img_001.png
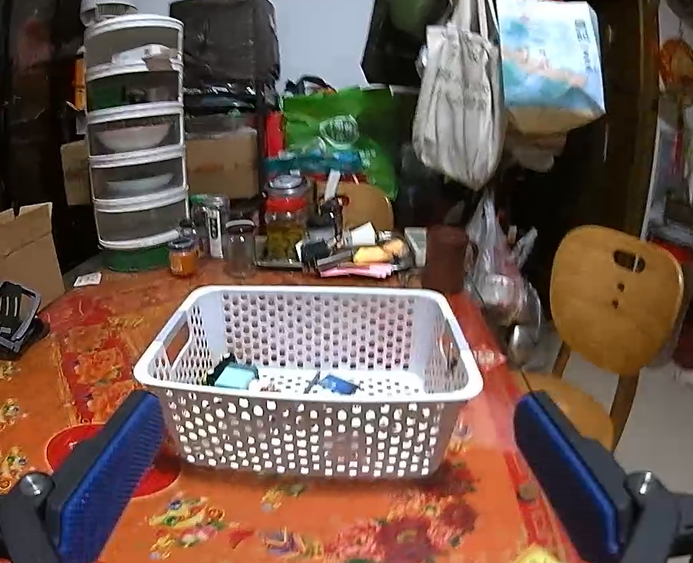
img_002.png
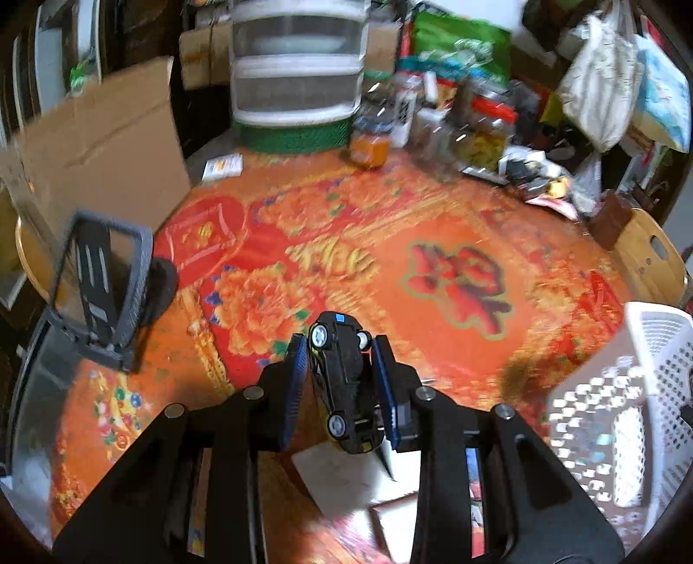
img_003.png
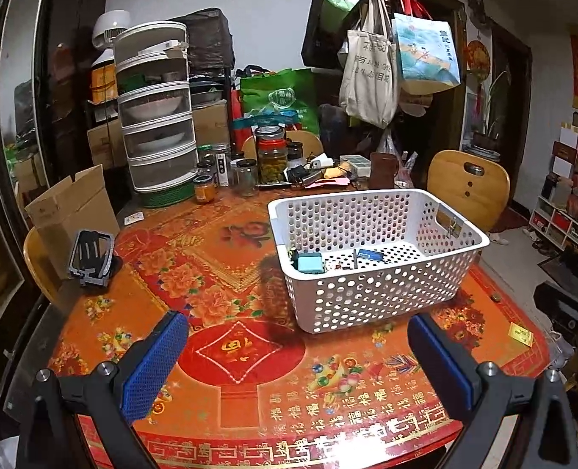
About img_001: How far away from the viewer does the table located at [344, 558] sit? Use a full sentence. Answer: Relative to the camera, the table located at [344, 558] sits at a depth of 30.6 centimetres.
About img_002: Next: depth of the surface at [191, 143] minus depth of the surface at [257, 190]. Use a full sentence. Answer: Depth-wise, the surface at [191, 143] exceeds the surface at [257, 190] by 52.4 centimetres.
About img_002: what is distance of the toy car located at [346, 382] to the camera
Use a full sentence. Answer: Along the camera's viewing axis, the toy car located at [346, 382] is 10.9 centimetres out.
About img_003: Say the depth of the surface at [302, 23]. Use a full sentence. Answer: The distance between the lens and the surface at [302, 23] is 124.4 centimetres.
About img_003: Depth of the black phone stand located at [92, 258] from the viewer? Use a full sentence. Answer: Along the camera's viewing axis, the black phone stand located at [92, 258] is 43.3 centimetres out.
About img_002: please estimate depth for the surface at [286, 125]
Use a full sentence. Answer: The camera sees the surface at [286, 125] at a depth of 39.3 centimetres.
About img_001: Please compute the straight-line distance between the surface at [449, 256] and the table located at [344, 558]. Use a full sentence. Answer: Measured in 3D, the distance from the surface at [449, 256] to the table located at [344, 558] is 61.1 centimetres.
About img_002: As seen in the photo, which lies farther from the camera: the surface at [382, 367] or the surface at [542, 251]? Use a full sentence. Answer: In terms of distance to the camera, between the surface at [382, 367] and the surface at [542, 251] the larger belongs to the surface at [542, 251].
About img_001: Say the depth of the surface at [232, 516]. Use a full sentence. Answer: The surface at [232, 516] sits 34.3 centimetres from the camera.
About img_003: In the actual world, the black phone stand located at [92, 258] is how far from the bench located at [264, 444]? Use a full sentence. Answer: A string stretched from the black phone stand located at [92, 258] to the bench located at [264, 444] would measure 47.8 centimetres.
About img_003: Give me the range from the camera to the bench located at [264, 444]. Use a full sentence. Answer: The camera is separated from the bench located at [264, 444] by 21.8 centimetres.
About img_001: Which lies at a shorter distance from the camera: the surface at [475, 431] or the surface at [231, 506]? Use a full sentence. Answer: Of the surface at [475, 431] and the surface at [231, 506], nearest the camera position is the surface at [231, 506].
